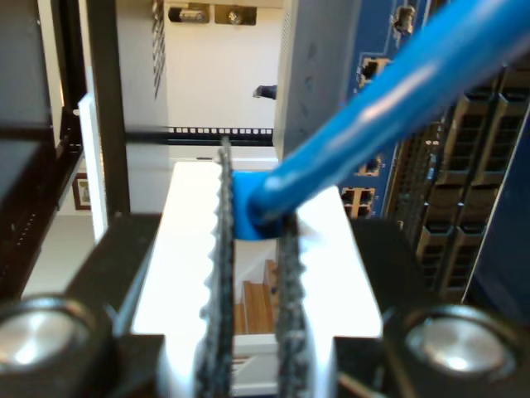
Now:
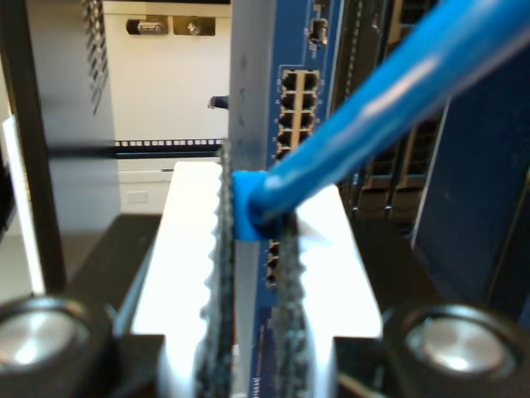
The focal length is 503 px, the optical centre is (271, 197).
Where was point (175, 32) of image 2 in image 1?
[216, 21]
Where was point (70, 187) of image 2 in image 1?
[138, 171]
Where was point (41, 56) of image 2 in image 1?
[123, 38]
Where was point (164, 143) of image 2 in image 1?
[209, 131]
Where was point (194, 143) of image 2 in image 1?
[238, 131]
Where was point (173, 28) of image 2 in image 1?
[214, 17]
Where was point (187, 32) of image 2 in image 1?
[228, 21]
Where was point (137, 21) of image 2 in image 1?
[179, 9]
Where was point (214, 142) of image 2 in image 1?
[259, 131]
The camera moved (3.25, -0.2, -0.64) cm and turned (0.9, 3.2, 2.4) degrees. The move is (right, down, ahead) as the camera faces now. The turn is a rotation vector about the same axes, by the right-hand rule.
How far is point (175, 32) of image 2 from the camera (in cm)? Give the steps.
Same point in image 1: (216, 21)
Lens distortion: small
Corrected for the turn = (216, 21) rotated by (-0.9, -3.2, -2.4) degrees = (181, 31)
Disparity in x = 181 − 175 = 6 px, too small to triangulate
Depth ≈ 300.1 cm
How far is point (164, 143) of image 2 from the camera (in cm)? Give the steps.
Same point in image 1: (209, 131)
Lens distortion: small
Corrected for the turn = (209, 131) rotated by (-0.9, -3.2, -2.4) degrees = (178, 142)
Disparity in x = 178 − 164 = 14 px
Pixels from centre = 178 − 271 = -93 px
Depth = (focal length × move right − pixels from centre × move ahead) / disparity = (503 × 3.25 − (-93) × (-0.64)) / 14 = (1634.75 − 59.52) / 14 = 1575.23 / 14 = 112.5 cm
